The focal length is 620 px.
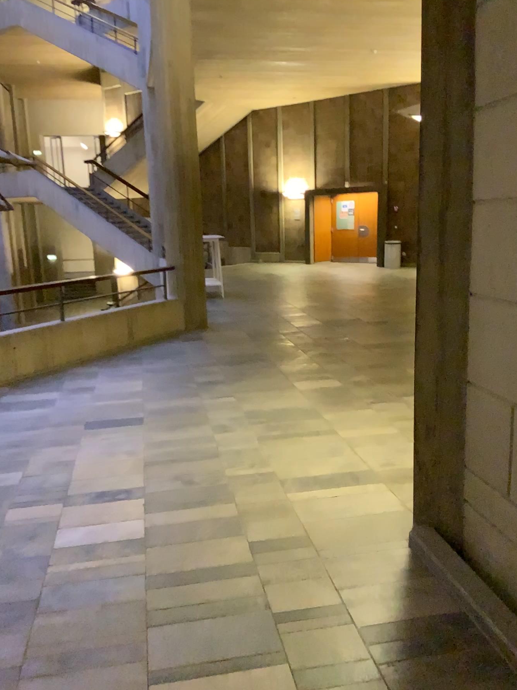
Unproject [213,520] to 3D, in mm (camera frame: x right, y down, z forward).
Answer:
(-236, 929, 3303)

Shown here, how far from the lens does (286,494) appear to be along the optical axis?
3582 millimetres

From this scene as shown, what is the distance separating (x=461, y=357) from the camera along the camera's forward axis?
2841 mm

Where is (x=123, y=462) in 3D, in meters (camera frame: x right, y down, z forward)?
(-0.89, 0.77, 4.09)

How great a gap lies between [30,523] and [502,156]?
2.90 m

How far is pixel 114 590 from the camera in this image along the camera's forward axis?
2.72 meters

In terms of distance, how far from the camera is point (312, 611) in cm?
254

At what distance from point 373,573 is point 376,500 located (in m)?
0.71

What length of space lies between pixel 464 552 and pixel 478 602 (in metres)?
0.47

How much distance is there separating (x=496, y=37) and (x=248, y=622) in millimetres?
2476

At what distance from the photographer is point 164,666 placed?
2269 mm

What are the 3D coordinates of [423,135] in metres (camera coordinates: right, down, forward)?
(0.72, -0.92, 2.69)

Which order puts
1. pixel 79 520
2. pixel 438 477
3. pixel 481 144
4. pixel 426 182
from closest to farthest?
1. pixel 481 144
2. pixel 426 182
3. pixel 438 477
4. pixel 79 520

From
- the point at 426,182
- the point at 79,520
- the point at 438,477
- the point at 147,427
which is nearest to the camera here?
the point at 426,182

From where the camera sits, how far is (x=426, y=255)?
9.36 feet

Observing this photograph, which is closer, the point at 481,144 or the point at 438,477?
the point at 481,144

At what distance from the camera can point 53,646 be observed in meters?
2.39

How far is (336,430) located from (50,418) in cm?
229

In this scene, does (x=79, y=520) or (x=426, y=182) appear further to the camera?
(x=79, y=520)

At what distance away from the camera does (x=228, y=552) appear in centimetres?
299

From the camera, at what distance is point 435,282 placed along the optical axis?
9.34ft

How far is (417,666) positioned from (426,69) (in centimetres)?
239
